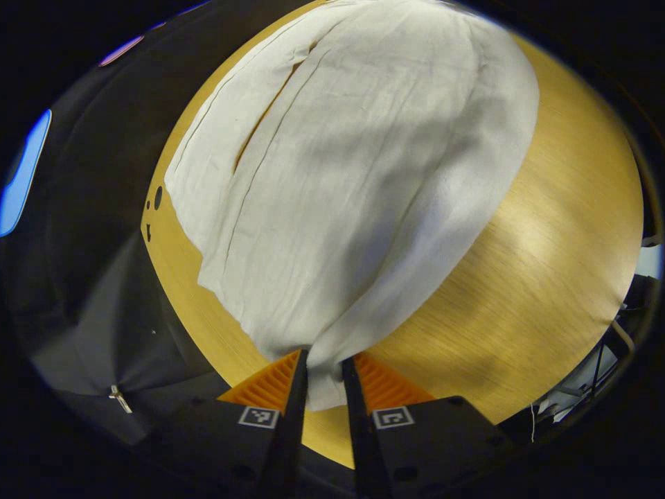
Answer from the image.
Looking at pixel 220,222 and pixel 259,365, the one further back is pixel 220,222.
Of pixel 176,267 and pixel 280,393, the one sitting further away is pixel 176,267.
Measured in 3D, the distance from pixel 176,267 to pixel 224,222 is 0.18 metres.
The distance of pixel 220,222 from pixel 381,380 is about 0.21 metres.
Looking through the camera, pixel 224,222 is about 0.20 metres away.
